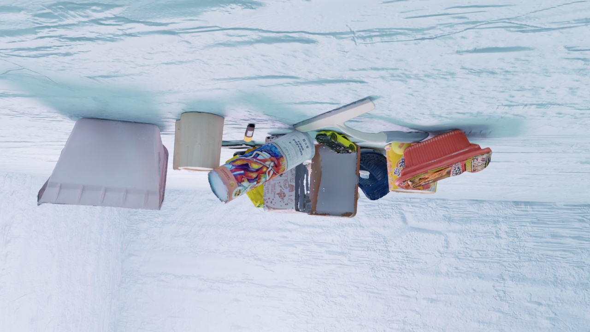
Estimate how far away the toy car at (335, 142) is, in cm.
91.2
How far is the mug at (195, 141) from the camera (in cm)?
82.9
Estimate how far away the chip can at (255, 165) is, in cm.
82.7
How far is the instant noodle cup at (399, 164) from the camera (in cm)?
101.1
